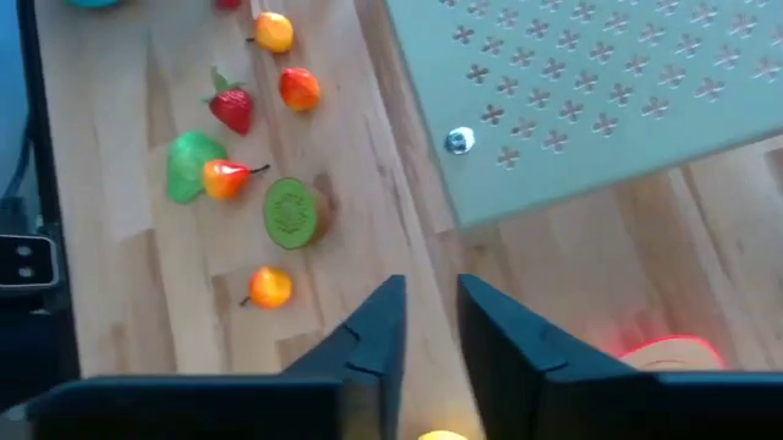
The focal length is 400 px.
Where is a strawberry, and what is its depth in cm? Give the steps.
Pixel: (229, 103)
Opposite edges: (217, 116), (240, 87)
Size in the image = sqrt((240 - 217)**2 + (116 - 87)**2) = 37 px
Physical size ~ 3.0 cm
Distance from the camera = focal length * physical size / size in the image = 400 * 3.0 / 37 = 32.4 cm
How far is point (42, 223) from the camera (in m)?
0.354
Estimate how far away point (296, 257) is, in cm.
30.5
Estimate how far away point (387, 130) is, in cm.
30.3
